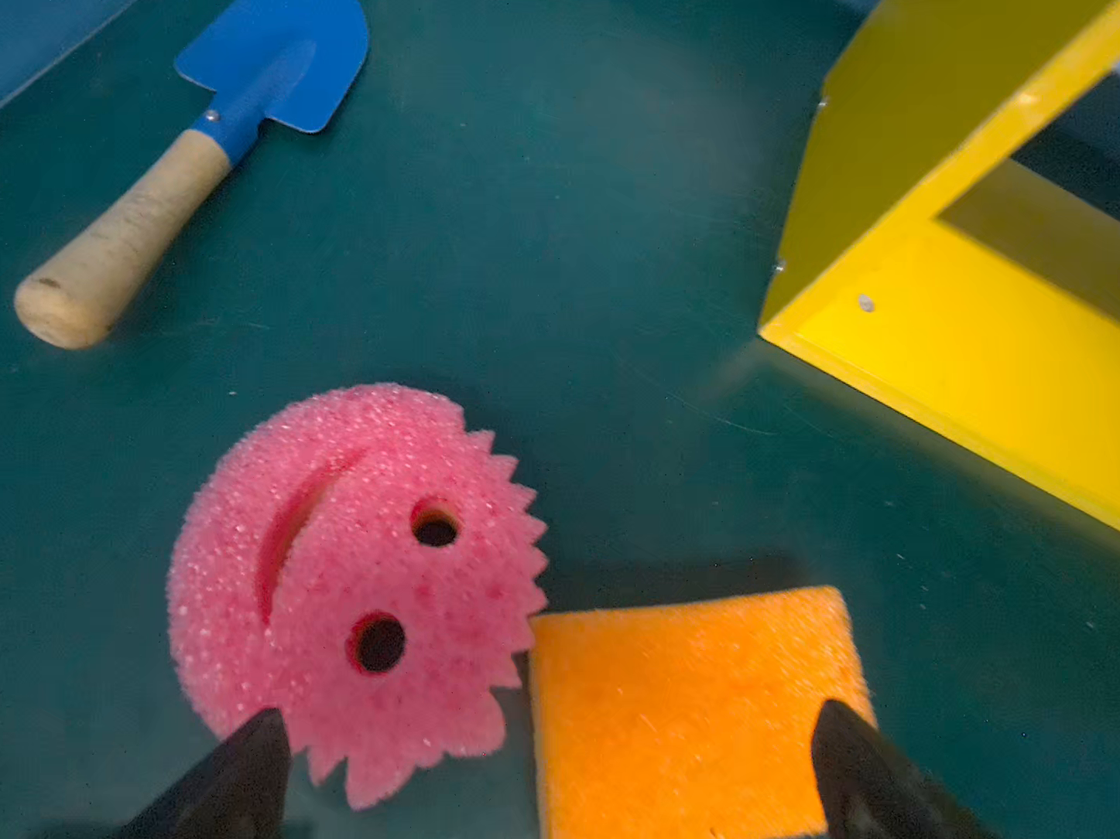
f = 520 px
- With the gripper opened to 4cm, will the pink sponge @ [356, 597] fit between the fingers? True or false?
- False.
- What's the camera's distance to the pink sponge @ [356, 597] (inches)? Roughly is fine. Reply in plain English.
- In this image, the depth of the pink sponge @ [356, 597] is roughly 5in.
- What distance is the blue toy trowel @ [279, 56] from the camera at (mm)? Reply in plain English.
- The depth of the blue toy trowel @ [279, 56] is 232mm.
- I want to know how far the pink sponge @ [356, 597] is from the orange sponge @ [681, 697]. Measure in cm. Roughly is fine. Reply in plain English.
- From the pink sponge @ [356, 597] to the orange sponge @ [681, 697] it is 10cm.
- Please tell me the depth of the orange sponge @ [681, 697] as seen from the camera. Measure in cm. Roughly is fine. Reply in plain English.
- From where the picture was taken, the orange sponge @ [681, 697] is about 16cm away.
